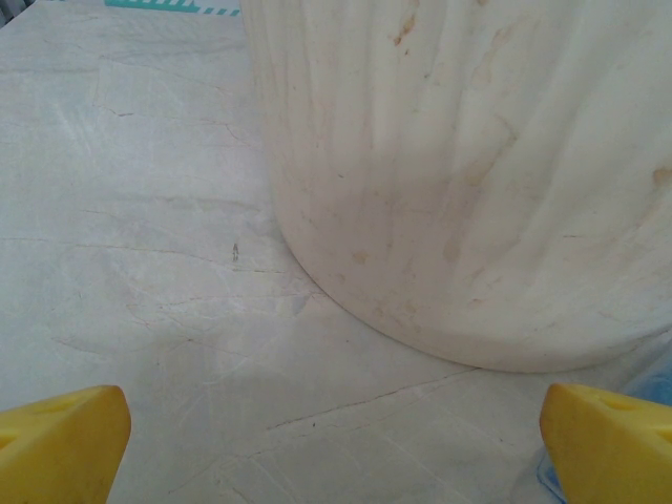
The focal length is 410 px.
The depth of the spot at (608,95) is 68 millimeters.
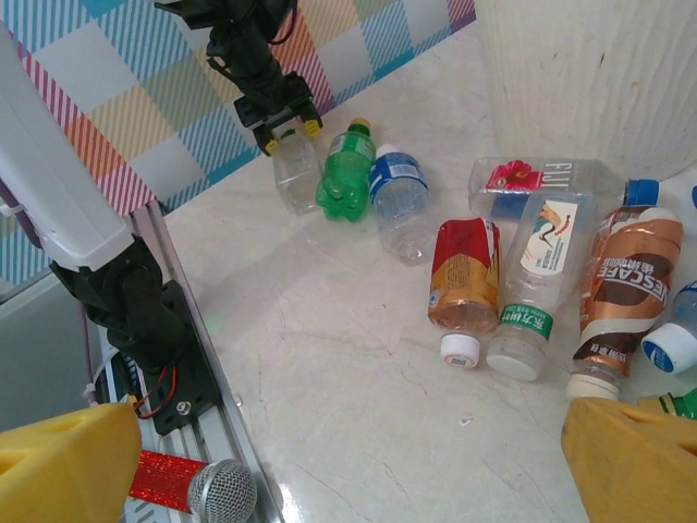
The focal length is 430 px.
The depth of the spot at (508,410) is 336 millimeters.
